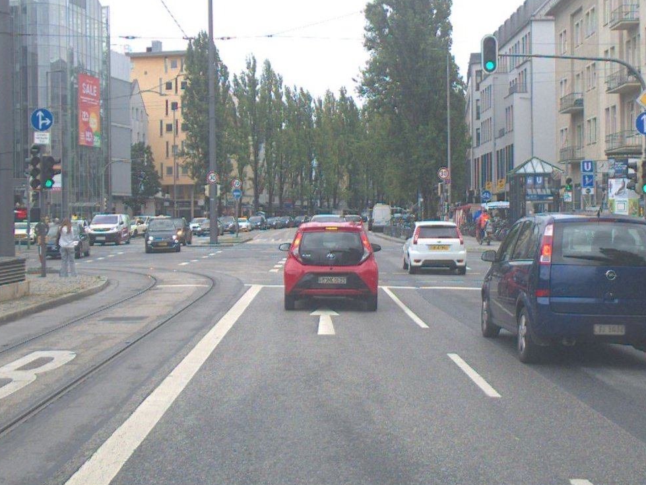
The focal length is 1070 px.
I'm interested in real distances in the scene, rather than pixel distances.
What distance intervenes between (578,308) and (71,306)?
35.2 feet

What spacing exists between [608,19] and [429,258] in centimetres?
5031

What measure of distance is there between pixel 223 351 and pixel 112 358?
1.33 metres

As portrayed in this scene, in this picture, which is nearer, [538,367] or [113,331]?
[538,367]

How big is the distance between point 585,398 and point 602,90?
7083 cm

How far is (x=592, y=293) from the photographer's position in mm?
10827

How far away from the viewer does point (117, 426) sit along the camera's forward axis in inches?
311

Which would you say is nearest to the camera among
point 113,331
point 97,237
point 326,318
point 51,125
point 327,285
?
point 113,331

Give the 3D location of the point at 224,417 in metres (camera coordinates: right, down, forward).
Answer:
(-0.77, 1.29, 8.35)

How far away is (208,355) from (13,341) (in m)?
3.09

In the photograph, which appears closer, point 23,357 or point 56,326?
point 23,357

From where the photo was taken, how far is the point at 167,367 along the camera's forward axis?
10.8 metres

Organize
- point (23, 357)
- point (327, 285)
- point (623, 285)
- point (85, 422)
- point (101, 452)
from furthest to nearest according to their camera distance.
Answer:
point (327, 285) → point (23, 357) → point (623, 285) → point (85, 422) → point (101, 452)

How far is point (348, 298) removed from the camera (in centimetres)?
1770

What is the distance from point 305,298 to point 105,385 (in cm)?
826

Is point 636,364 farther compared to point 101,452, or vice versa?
point 636,364

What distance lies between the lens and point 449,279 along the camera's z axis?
27108 millimetres

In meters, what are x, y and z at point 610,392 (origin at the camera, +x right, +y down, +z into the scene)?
(2.78, 1.39, 10.30)

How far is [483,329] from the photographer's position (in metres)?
15.2

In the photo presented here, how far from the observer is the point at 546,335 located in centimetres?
1104

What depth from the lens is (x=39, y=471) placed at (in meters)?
6.49

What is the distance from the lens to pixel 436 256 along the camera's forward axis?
29.7m

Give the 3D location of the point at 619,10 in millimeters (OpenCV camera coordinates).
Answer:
(20323, -15072, 72175)
